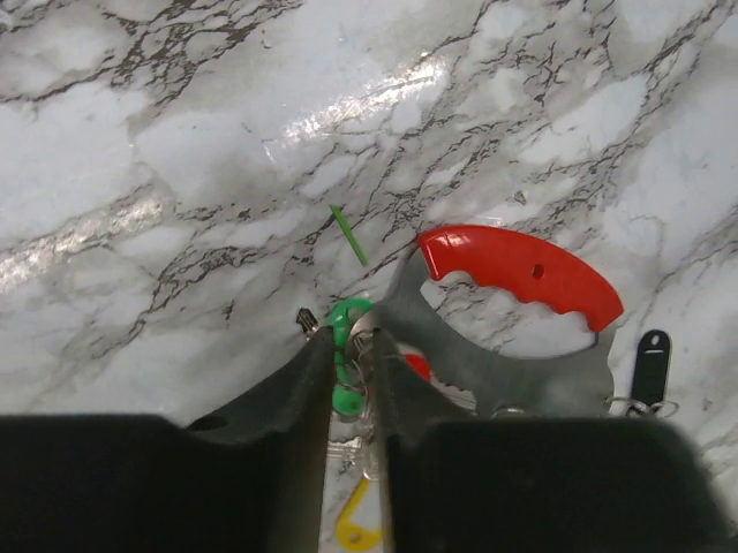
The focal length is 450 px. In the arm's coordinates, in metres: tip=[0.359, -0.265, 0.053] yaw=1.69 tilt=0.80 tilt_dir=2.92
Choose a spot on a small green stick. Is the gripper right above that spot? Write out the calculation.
Small green stick: pixel (334, 207)
Where the gripper would land: (328, 317)
Offset right in the picture ≈ 0.002 m
Offset up in the picture ≈ 0.044 m
Picture right, in the arm's axes = (cos(yaw), sin(yaw)) = (cos(1.69), sin(1.69)) = (-0.119, 0.993)
Picture up, in the arm's axes = (-sin(yaw), cos(yaw)) = (-0.993, -0.119)
Move = offset right · picture right + offset up · picture up = 0.002 · (-0.119, 0.993) + 0.044 · (-0.993, -0.119) = (-0.044, -0.003) m
Goal = tip + move = (0.359, -0.265) + (-0.044, -0.003) = (0.315, -0.268) m
Distance to move = √((-0.044)² + (-0.003)²) = 0.044 m
Lined up (within 0.02 m)? 0.044 ≥ 0.02, so no
